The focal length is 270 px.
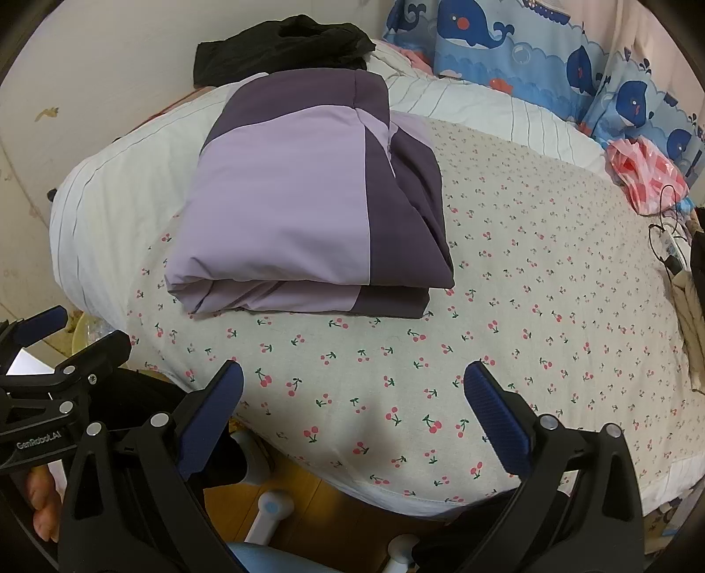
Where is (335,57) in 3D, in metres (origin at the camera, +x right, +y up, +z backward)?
(-0.050, 0.649, -0.568)

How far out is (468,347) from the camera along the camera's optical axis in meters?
0.255

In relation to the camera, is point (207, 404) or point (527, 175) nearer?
point (207, 404)

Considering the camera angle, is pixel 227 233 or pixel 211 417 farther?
pixel 227 233

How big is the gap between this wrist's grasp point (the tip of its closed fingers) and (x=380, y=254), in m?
0.101

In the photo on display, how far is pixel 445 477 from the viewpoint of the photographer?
192mm

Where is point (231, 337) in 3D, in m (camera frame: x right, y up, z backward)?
(-0.120, -0.050, -0.249)

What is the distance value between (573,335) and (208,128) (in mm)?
656

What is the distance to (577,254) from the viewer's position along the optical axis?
1.113 feet

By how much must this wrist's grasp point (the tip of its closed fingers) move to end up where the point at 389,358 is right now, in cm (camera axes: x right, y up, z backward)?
(3.3, -2.9, -11.8)

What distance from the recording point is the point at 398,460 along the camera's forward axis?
0.202m

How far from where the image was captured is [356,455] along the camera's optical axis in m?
0.207

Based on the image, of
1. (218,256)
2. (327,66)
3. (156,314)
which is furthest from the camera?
(327,66)

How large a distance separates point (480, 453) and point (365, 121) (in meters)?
0.351

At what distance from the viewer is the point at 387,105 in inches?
11.29

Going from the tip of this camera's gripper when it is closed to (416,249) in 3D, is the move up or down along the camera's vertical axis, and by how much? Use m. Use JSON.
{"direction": "up", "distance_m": 0.067}

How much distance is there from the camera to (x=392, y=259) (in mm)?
210

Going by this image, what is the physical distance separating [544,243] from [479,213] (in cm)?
12.0

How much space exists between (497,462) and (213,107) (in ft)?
2.323

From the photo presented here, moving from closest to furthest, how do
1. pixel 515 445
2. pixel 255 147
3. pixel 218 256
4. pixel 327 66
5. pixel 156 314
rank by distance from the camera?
pixel 515 445 < pixel 218 256 < pixel 255 147 < pixel 156 314 < pixel 327 66

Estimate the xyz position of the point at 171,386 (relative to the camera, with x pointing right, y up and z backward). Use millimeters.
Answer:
(-244, -133, -291)

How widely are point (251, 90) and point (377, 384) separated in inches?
15.53

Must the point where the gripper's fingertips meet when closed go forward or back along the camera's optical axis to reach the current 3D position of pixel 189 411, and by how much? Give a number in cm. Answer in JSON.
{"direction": "back", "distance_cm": 5.8}

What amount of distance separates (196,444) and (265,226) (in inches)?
6.27

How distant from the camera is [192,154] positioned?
1.162 feet

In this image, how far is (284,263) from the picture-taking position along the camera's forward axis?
0.654 feet

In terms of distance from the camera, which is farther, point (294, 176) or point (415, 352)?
point (415, 352)
